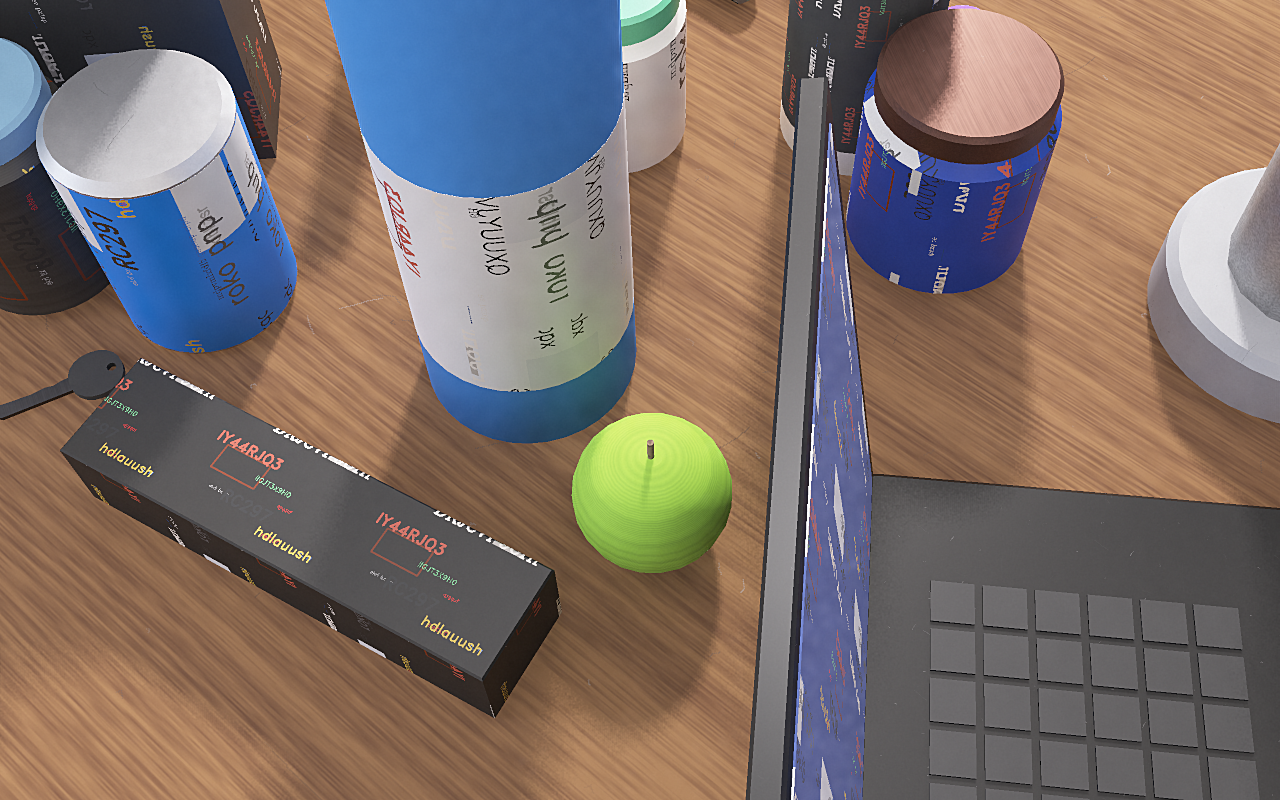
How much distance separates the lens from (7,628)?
0.546 metres

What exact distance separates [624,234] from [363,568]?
0.497 feet

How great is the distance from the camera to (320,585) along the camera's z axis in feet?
1.672

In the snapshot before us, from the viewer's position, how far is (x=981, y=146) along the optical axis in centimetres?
53.5

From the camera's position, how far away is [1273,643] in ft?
1.700

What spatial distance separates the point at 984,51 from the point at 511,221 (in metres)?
0.213

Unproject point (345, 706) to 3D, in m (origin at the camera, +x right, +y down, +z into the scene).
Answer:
(-0.108, 0.112, 0.527)

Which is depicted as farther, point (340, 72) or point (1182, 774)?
point (340, 72)

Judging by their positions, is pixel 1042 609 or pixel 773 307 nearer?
pixel 1042 609

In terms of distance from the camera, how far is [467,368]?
54.2 centimetres

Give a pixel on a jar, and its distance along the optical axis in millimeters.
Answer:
[953,149], 538 millimeters

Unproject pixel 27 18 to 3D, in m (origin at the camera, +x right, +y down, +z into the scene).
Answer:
(-0.248, -0.154, 0.582)

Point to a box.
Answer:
[319,534]

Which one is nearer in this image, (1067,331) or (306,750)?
(306,750)

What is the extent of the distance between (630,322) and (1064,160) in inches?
8.98

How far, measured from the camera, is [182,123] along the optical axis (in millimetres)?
531

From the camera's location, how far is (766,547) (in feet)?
1.020

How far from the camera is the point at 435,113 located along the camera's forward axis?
42.0 centimetres

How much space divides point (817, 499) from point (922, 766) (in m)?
0.196
